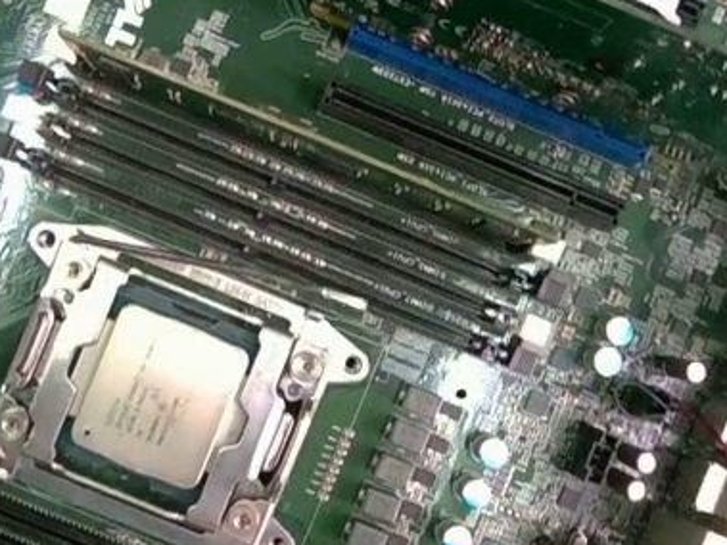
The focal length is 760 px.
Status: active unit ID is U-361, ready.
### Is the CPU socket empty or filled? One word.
Filled

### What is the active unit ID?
The active unit ID is U-361.

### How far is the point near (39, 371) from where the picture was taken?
7.9in

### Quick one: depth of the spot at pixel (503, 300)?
8.4in

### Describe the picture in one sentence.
It shows a close-up of a green computer motherboard with a processor in a metal socket frame, memory slots, and blue and black expansion slots.

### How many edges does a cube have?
A cube has 12 edges.

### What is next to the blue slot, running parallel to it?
A black expansion slot runs next to the blue one.

